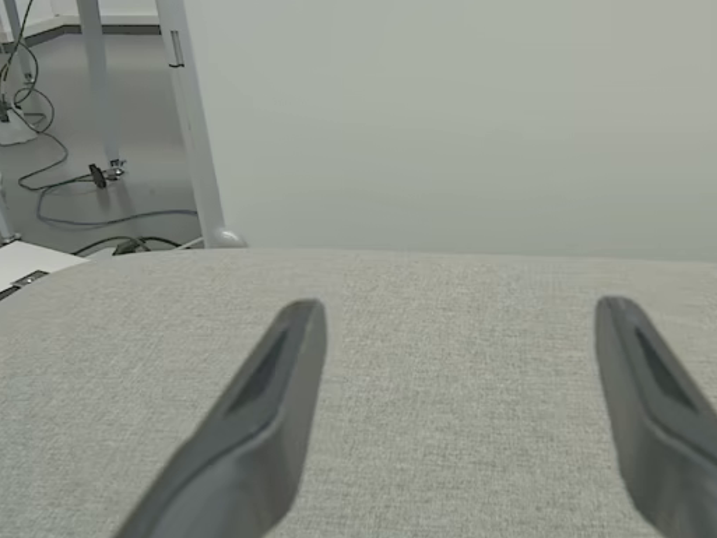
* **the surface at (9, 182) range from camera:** 66.4 in
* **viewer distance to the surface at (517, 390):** 12.3 in
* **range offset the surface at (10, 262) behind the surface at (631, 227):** 11.1 in
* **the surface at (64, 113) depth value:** 83.8 in
